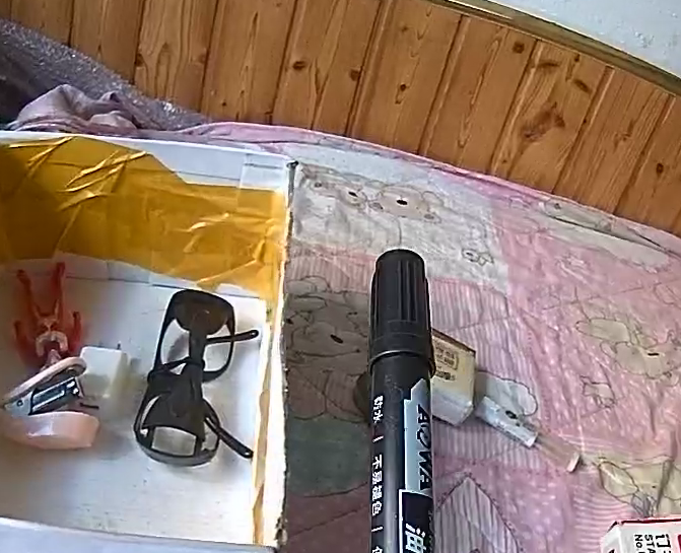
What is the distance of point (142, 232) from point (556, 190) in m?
0.55

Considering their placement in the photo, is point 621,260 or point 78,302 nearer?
point 78,302

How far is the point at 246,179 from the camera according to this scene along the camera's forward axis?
43.3 centimetres

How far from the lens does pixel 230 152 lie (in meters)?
0.42

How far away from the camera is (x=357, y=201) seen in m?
0.67

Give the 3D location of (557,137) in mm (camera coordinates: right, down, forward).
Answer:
(265, -186, 745)

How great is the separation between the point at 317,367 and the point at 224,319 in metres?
0.07

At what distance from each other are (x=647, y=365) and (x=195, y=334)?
407 mm

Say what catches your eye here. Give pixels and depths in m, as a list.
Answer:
- black marker (401, 473): 0.122 m

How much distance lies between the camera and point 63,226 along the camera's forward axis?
0.44 meters

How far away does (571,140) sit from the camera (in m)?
0.74

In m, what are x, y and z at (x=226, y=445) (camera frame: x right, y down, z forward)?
(-0.068, 0.097, 0.353)

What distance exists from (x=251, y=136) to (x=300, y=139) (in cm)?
6.0

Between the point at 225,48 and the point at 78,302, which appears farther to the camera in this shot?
the point at 225,48

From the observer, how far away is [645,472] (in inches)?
16.02

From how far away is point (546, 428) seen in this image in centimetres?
43.2

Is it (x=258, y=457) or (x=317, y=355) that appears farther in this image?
(x=317, y=355)

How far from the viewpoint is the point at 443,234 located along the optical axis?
0.65m
